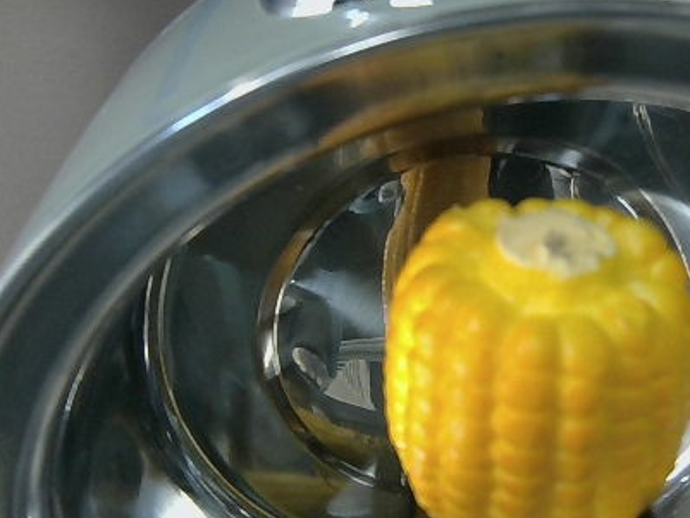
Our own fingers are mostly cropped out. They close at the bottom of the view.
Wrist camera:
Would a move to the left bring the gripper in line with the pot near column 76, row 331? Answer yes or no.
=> yes
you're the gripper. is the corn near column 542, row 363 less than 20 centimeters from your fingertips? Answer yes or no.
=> yes
